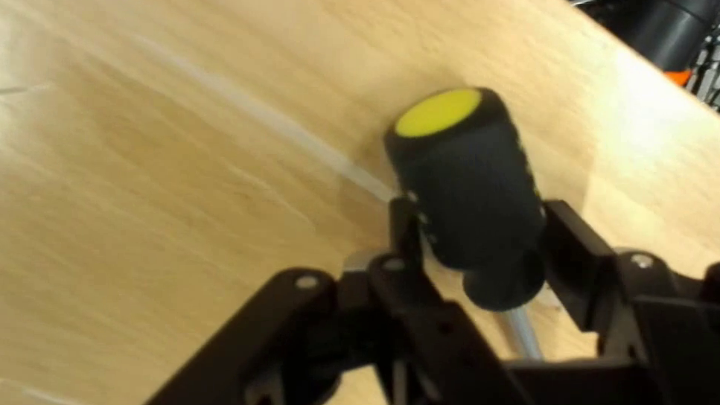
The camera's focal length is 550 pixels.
The screwdriver seen at (466, 167) is at a depth of 135 mm.
The camera depth at the point at (459, 260) is 145 mm.
Along the optical axis, the point at (584, 314) is offset behind the point at (560, 391) by 47 mm.
The distance from the camera to the point at (470, 88) exceeds that to the point at (248, 332) by 42 mm.
The estimated depth of the point at (202, 327) from the camera is 194 mm.
Measured in 3D, the distance from the screwdriver seen at (466, 167) to the point at (470, 88) is 25 mm.
